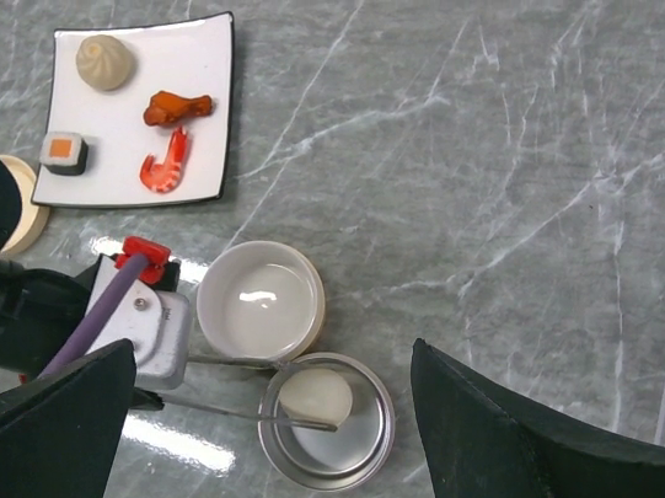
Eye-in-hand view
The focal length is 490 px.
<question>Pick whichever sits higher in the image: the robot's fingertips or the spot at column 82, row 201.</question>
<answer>the spot at column 82, row 201</answer>
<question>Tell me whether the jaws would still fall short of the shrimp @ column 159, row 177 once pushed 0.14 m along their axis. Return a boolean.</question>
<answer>true</answer>
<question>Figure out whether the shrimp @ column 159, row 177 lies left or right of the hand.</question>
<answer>left</answer>
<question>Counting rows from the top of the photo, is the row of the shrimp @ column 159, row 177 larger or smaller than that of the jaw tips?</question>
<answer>smaller</answer>
